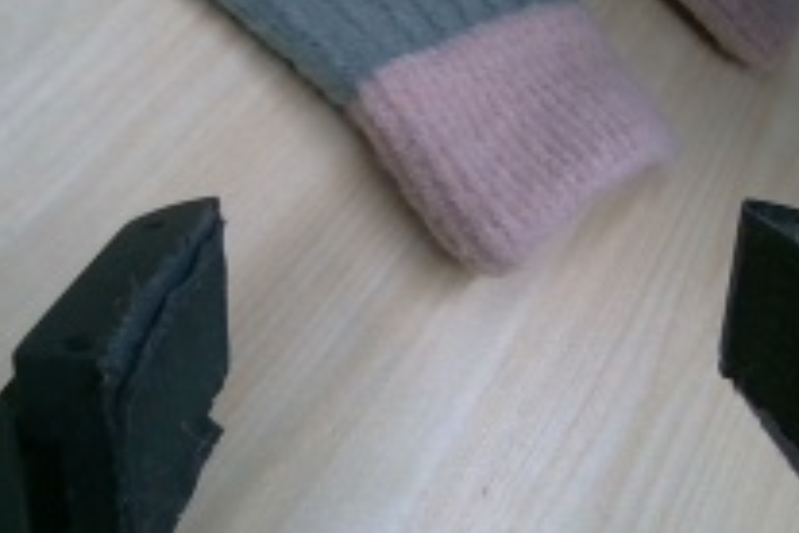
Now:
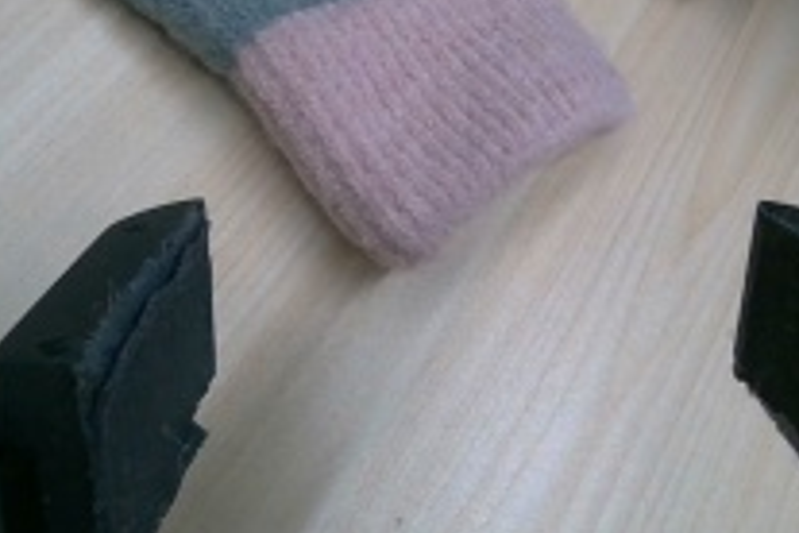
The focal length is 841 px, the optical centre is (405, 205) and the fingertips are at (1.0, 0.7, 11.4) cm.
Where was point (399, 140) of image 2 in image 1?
[492, 167]
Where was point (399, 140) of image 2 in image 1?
[493, 167]
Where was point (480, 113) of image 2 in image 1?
[557, 148]
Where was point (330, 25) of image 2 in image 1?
[433, 67]
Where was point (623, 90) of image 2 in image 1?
[670, 134]
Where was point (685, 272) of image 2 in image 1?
[715, 293]
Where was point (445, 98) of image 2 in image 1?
[528, 133]
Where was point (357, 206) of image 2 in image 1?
[458, 220]
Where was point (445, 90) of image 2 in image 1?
[528, 127]
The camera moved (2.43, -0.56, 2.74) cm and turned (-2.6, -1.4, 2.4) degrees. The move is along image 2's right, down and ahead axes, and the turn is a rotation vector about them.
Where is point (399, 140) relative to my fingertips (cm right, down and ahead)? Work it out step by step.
Same point in image 1: (492, 167)
Lens distortion: small
Without the rotation = (492, 167) rotated by (2.6, 1.4, -2.4) degrees = (511, 124)
Parallax in x = 511 - 399 = 112 px
Pixels from centre = 511 - 405 = 106 px
Depth = (focal length · move right - pixels from centre · move ahead) / parallax = (841 · 2.43 - 106 · 2.74) / 112 = (2043.63 - 290.44) / 112 = 1753.19 / 112 = 15.7 cm
Right of the camera = (x - centre x) · depth / focal length = (399 - 405) · 15.7 / 841 = -0.1 cm
Down from the camera = (y - centre y) · depth / focal length = (140 - 205) · 15.7 / 841 = -1.2 cm
From the fingertips = (right, down, depth) - fingertips = (-0.1, -1.2, 15.7) - (1.0, 0.7, 11.4) = (-1.1, -1.9, 4.3) cm
Between the fingers? no
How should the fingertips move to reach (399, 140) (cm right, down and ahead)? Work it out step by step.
Same point in image 1: (493, 167)
Lens distortion: small
Without the rotation = (493, 167) rotated by (2.6, 1.4, -2.4) degrees = (512, 124)
Parallax in x = 512 - 399 = 113 px
Pixels from centre = 512 - 405 = 107 px
Depth = (focal length · move right - pixels from centre · move ahead) / parallax = (841 · 2.43 - 107 · 2.74) / 113 = (2043.63 - 293.18) / 113 = 1750.45 / 113 = 15.5 cm
Right of the camera = (x - centre x) · depth / focal length = (399 - 405) · 15.5 / 841 = -0.1 cm
Down from the camera = (y - centre y) · depth / focal length = (140 - 205) · 15.5 / 841 = -1.2 cm
From the fingertips = (right, down, depth) - fingertips = (-0.1, -1.2, 15.5) - (1.0, 0.7, 11.4) = (-1.1, -1.9, 4.1) cm
Between the fingers? no
